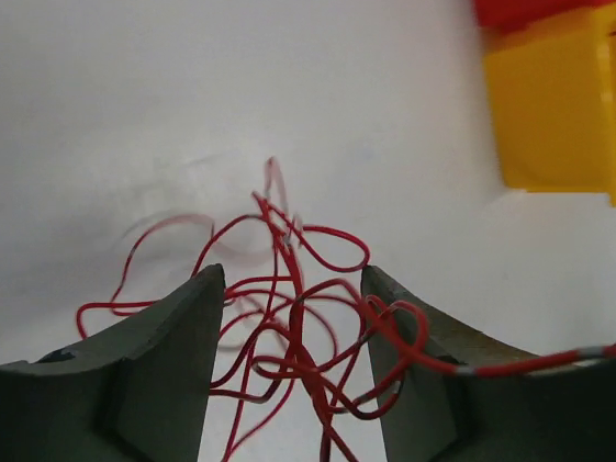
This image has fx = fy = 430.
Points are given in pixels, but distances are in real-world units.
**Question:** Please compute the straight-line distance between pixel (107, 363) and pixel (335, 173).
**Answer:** The 3D distance between pixel (107, 363) and pixel (335, 173) comes to 19.0 centimeters.

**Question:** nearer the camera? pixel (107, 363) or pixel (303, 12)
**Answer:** Comparing pixel (107, 363) and pixel (303, 12), the smaller distance from the camera belongs to pixel (107, 363).

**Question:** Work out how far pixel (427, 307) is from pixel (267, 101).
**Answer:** A straight line from pixel (427, 307) to pixel (267, 101) would be 14.5 centimeters long.

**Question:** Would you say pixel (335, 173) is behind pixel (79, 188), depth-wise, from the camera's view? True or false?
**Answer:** True.

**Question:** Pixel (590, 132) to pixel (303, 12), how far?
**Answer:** The direct distance between pixel (590, 132) and pixel (303, 12) works out to 19.1 centimeters.

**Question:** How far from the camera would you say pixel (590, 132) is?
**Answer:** The distance from the camera to pixel (590, 132) is 26.8 centimeters.

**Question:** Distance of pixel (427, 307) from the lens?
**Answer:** Looking through the camera, pixel (427, 307) is about 10.4 centimeters away.

